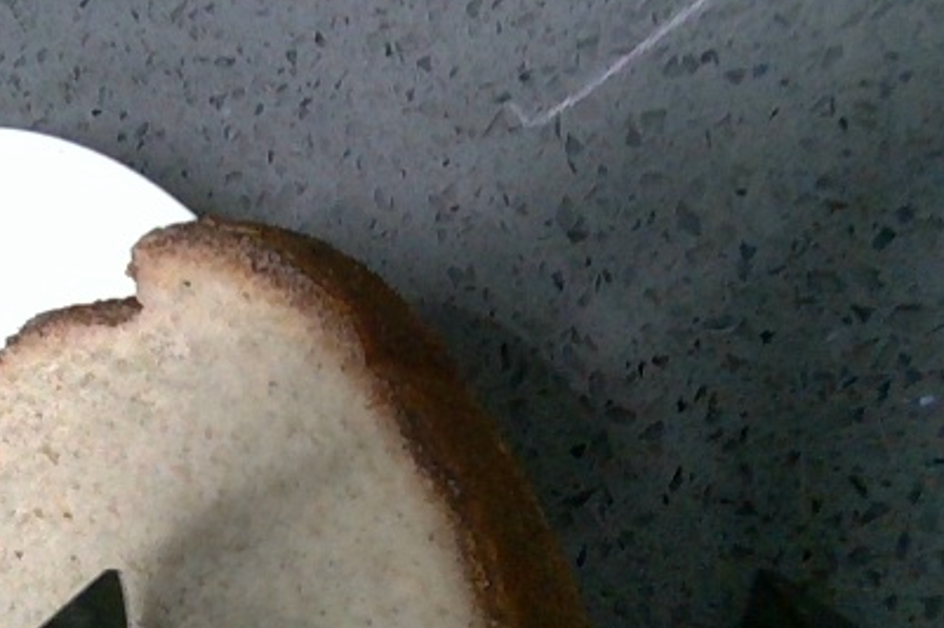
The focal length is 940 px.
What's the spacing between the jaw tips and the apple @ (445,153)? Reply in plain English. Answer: I can't find the apple in this picture.
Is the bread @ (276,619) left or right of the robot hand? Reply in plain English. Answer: Left, judging by the image.
